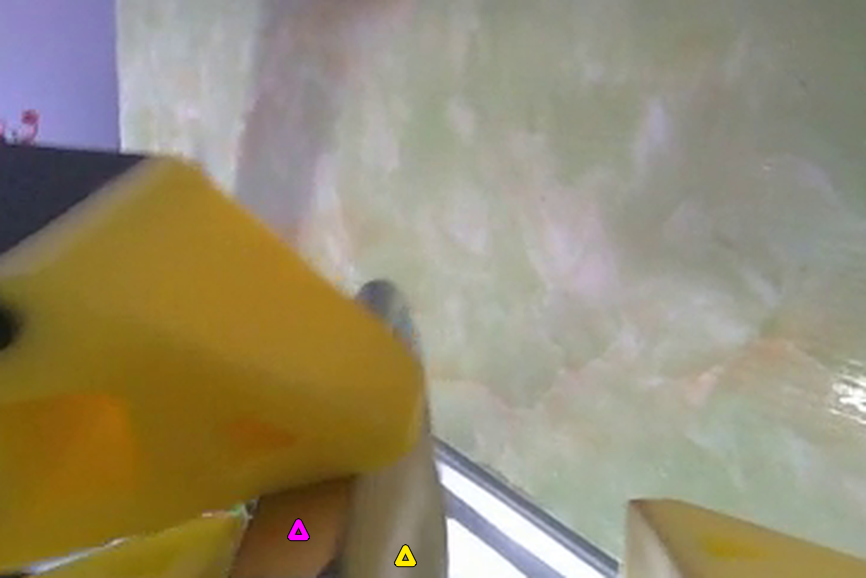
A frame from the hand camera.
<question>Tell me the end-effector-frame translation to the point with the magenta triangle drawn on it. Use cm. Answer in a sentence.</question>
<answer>That's 1.1 centimeters left, 1.6 centimeters up and 1.4 centimeters back.</answer>
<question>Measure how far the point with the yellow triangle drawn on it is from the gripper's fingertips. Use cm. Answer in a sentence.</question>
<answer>Around 1.1 centimeters to the point with the yellow triangle drawn on it.</answer>
